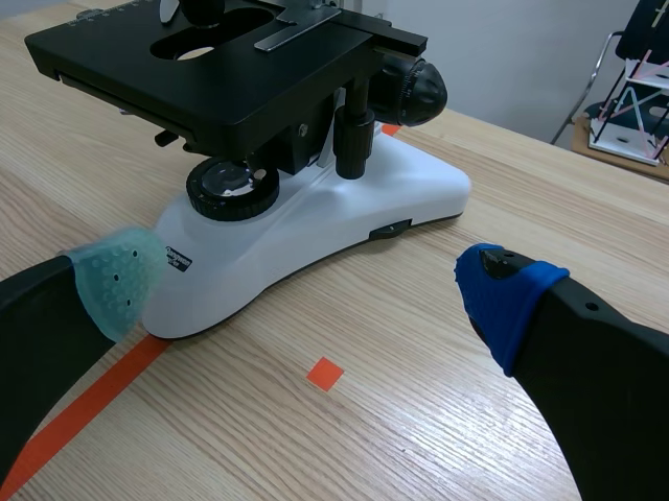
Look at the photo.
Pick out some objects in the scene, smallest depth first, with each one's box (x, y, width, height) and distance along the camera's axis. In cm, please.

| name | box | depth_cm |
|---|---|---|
| black and white microscope | [26, 0, 444, 338] | 18.0 |
| orange tape strip | [0, 336, 170, 165] | 24.9 |
| orange square sticker | [307, 357, 37, 34] | 28.8 |

